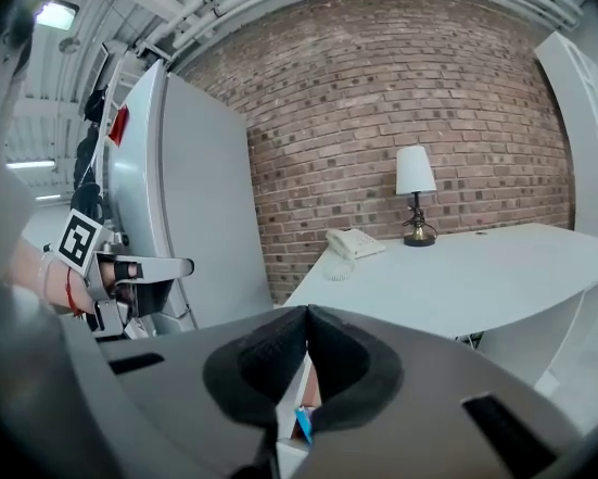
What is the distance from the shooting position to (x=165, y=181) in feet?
1.289

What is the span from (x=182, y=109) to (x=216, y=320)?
2.545 feet

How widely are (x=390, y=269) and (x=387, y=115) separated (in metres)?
0.698

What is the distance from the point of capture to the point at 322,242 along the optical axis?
0.838m

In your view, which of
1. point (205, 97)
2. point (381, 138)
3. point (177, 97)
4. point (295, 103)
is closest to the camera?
point (177, 97)

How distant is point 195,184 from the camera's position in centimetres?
50.4

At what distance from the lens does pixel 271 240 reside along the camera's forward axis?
3.087ft

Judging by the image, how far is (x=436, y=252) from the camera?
45.5cm

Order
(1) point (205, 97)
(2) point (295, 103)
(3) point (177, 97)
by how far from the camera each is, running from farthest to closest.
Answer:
(2) point (295, 103), (1) point (205, 97), (3) point (177, 97)

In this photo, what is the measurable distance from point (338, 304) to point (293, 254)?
59.9 cm

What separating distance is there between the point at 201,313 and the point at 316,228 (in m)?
0.622

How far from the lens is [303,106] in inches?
27.64

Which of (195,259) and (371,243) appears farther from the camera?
(371,243)

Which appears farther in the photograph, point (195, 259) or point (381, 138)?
point (381, 138)

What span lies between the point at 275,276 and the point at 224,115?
0.902 metres

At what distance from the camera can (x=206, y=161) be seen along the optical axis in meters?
0.545

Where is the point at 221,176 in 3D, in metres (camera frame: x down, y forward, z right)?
(-0.259, 0.627, -0.326)

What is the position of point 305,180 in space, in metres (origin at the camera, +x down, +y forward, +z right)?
(-0.296, 0.795, 0.031)

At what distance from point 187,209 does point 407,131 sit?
952 mm

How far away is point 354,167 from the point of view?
0.700 m

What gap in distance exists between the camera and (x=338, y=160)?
2.352 feet

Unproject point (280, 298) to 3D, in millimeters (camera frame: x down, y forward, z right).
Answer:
(371, 1013, -118)

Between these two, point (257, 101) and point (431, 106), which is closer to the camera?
point (431, 106)
